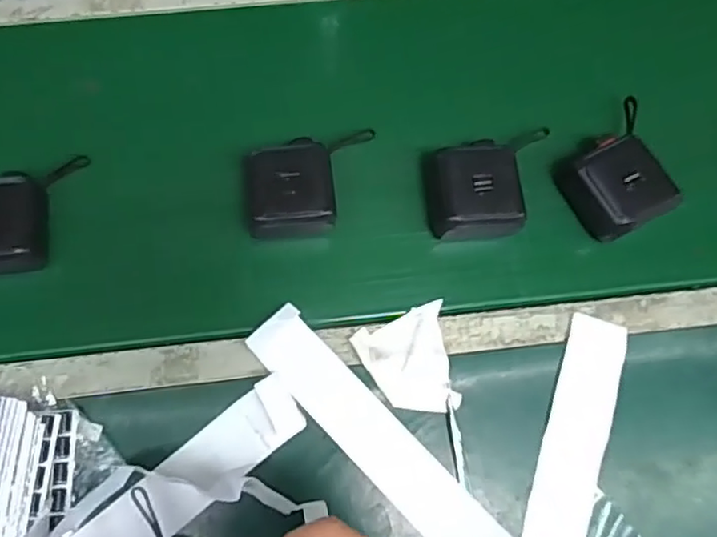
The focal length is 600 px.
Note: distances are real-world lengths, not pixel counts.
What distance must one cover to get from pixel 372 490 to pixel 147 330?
27.5 centimetres

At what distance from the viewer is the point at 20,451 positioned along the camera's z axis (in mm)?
548

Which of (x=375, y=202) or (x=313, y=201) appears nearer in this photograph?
(x=313, y=201)

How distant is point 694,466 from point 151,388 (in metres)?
0.527

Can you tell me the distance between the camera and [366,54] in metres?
0.857

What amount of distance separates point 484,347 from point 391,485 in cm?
16.2

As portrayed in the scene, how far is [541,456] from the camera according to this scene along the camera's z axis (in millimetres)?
614

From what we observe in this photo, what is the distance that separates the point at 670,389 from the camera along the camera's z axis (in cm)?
64.0

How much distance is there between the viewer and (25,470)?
0.547 meters

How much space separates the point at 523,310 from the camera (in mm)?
648

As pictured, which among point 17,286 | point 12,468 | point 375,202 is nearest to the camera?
point 12,468

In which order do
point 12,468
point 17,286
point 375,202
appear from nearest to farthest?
point 12,468 < point 17,286 < point 375,202

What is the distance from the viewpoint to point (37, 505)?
21.35 inches

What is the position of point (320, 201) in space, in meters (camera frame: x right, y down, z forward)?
(-0.042, -0.071, 0.616)

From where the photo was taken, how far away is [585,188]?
645mm

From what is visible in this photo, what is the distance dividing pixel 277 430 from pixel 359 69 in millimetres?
534

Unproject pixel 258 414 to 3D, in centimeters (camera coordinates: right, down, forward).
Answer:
(-9.8, 13.6, 58.3)

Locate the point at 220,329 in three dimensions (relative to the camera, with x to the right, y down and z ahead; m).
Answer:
(-0.149, 0.063, 0.640)

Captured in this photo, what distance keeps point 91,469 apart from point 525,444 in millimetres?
412

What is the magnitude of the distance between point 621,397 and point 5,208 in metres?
0.641

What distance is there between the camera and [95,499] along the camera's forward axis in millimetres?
525

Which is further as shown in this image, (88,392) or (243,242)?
(243,242)

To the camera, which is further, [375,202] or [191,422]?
[375,202]
